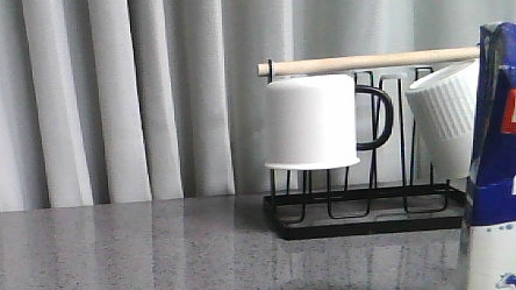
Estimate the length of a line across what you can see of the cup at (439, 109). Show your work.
Physical span ≈ 10.1 cm
Edge pixels: (434, 170), (443, 68)
Span in the image = sqrt((443 - 434)^2 + (170 - 68)^2) = 102 px
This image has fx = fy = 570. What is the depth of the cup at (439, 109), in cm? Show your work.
Depth = focal length * physical span / span in the image = 570 * 10.1 / 102 = 56.4 cm
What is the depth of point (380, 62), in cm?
60.3
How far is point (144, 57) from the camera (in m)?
0.736
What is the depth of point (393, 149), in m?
0.692
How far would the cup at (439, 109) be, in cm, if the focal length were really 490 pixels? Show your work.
Depth = focal length * physical span / span in the image = 490 * 10.1 / 102 = 48.5 cm
